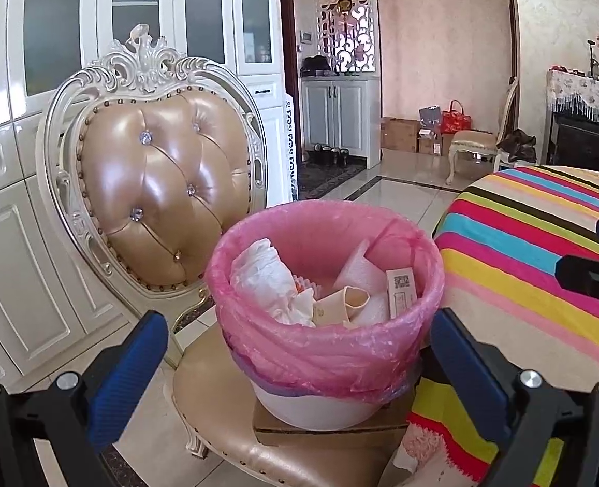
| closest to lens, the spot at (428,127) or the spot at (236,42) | the spot at (236,42) |
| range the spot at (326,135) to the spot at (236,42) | 7 ft |
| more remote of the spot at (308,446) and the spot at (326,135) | the spot at (326,135) |
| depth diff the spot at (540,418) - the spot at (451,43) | -10 ft |
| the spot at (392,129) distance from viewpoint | 13 ft |
